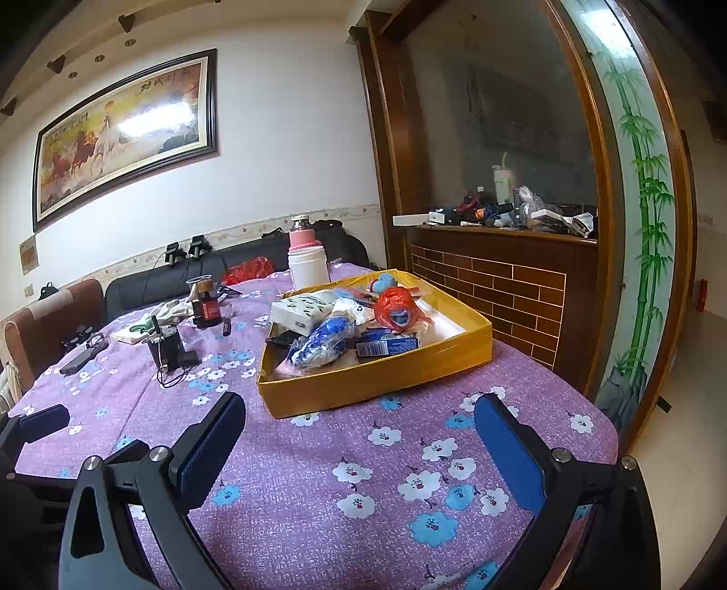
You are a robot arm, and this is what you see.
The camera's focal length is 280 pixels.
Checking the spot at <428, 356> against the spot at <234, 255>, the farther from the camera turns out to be the spot at <234, 255>.
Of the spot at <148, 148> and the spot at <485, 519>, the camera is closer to the spot at <485, 519>.
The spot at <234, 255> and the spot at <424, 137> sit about 1.41 m from each other.
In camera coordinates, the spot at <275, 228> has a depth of 1.85 m.
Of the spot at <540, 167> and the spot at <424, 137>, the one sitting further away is the spot at <424, 137>.
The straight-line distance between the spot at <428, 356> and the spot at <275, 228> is 1.85 m.
